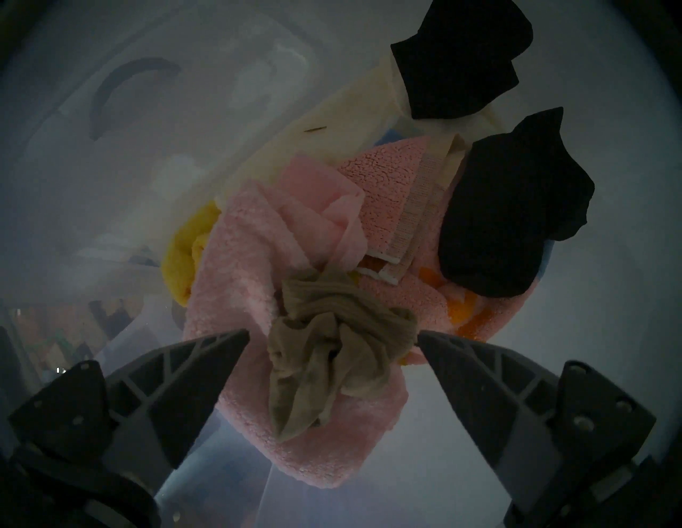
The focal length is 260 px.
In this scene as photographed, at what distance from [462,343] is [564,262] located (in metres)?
0.334

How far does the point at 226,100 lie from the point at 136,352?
0.948 ft

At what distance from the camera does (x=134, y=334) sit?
0.775 ft

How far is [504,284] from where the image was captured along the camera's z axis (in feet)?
0.620

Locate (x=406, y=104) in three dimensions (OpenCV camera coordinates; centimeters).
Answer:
(6.2, -14.0, 22.0)

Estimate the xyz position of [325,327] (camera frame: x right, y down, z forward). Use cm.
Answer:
(-0.6, 3.8, 14.4)

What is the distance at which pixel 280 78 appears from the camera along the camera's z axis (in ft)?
0.920

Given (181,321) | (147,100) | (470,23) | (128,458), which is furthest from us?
(147,100)

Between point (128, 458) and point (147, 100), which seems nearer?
point (128, 458)

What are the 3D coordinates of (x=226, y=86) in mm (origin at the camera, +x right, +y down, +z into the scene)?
(-128, -202, 274)

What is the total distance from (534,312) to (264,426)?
322 millimetres

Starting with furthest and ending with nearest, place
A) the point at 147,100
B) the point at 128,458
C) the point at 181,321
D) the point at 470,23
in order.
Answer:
the point at 147,100 → the point at 181,321 → the point at 470,23 → the point at 128,458

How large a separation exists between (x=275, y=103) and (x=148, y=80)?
173 mm

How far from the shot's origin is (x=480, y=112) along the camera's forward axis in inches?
8.84

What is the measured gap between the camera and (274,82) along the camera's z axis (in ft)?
0.916

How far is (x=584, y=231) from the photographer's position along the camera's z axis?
30.9 centimetres

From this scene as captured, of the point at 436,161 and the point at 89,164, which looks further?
the point at 89,164

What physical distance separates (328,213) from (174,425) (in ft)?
0.495

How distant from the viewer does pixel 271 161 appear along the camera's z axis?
0.221m

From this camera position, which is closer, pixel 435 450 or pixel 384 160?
pixel 384 160

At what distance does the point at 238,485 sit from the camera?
0.229 m

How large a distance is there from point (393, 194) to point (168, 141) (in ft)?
0.825

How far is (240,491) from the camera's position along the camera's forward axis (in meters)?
0.227
